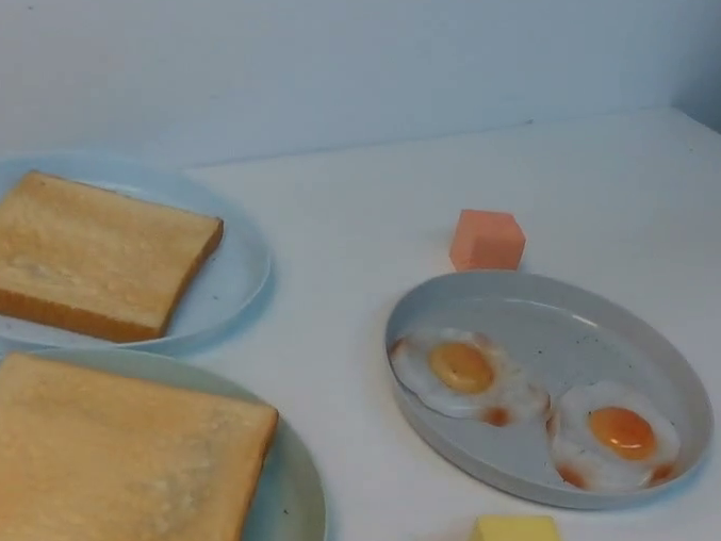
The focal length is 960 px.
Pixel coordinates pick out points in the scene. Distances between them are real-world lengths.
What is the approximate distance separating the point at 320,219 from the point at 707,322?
0.268 meters

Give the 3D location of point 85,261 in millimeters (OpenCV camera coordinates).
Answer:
(-138, -4, 504)

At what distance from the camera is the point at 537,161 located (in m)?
0.791

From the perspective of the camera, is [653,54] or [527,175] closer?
[527,175]

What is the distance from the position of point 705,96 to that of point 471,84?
1.136ft

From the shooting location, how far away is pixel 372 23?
2.209 feet

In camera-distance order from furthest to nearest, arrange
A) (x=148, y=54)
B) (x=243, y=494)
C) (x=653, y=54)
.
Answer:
1. (x=653, y=54)
2. (x=148, y=54)
3. (x=243, y=494)

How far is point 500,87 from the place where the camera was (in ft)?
2.584

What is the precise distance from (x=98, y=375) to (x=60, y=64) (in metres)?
0.231

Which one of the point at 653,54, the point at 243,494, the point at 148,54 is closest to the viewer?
the point at 243,494

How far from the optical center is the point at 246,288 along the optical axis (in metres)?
0.538

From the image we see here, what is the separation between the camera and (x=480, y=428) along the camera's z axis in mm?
478

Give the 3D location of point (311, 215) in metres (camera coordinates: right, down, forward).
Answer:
(-0.032, -0.036, 0.636)

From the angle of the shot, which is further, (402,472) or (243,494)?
(402,472)

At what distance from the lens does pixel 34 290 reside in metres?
0.476

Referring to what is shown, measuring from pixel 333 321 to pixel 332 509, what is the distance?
141 millimetres

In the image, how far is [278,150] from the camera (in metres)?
0.694

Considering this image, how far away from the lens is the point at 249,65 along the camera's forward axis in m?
0.636

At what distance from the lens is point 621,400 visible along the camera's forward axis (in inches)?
20.43

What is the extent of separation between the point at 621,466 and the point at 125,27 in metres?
0.370

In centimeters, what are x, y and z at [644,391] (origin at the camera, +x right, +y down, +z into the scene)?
(16.2, 6.9, 53.8)

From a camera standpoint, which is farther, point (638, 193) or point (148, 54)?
point (638, 193)

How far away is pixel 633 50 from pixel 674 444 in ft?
1.555
